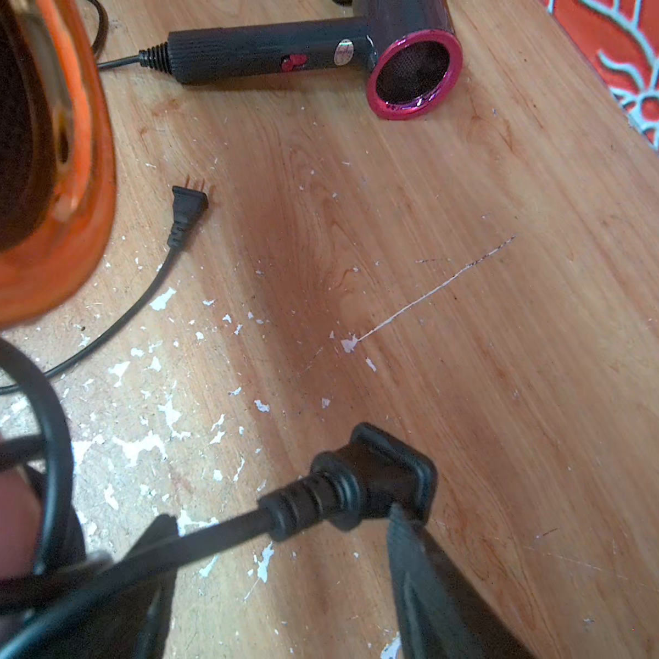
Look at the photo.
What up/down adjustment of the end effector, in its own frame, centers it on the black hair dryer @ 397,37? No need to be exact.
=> The TCP, moving up or down in gripper coordinates to center on the black hair dryer @ 397,37, needs to go 6 inches up.
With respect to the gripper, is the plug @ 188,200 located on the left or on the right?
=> With the gripper as reference, the plug @ 188,200 sits to the left.
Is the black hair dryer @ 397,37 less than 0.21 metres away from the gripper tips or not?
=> No.
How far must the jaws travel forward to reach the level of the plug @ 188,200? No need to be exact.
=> The forward offset of the plug @ 188,200 from the gripper's fingertips along the gripper's axis is 9 inches.
